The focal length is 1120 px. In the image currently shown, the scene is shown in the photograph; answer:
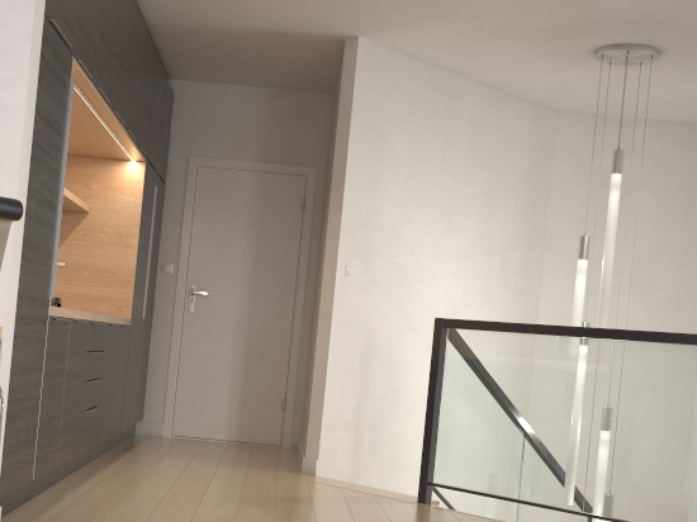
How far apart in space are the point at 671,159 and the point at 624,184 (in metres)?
0.39

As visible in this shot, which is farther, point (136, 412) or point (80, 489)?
point (136, 412)

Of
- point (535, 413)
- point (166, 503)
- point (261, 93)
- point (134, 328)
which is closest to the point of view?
point (166, 503)

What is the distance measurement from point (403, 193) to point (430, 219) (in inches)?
12.9

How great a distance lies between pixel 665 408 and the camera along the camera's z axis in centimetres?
524

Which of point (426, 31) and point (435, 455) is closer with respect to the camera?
point (435, 455)

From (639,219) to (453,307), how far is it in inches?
70.7

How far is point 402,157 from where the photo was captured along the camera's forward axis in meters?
7.36

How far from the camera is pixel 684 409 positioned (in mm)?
5184

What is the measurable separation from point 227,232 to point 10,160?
4.61 metres

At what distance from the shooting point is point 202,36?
726cm

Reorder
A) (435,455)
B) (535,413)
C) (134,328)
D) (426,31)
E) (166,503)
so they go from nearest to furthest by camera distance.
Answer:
1. (166,503)
2. (535,413)
3. (435,455)
4. (426,31)
5. (134,328)

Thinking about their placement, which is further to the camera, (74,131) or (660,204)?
(660,204)

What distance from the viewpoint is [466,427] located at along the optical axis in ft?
19.5

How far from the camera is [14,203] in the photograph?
1.94 metres

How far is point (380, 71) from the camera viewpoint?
7183 mm

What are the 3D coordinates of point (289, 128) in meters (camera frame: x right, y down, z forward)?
(-0.45, -1.00, 8.57)

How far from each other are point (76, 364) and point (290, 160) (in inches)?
140

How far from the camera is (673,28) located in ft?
21.2

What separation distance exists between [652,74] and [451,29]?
1.48 m

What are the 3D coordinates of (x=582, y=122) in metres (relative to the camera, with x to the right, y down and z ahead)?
(1.73, -1.02, 8.71)

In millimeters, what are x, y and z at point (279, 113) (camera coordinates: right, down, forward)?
(-527, -1111, 8576)

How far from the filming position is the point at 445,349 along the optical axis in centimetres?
612
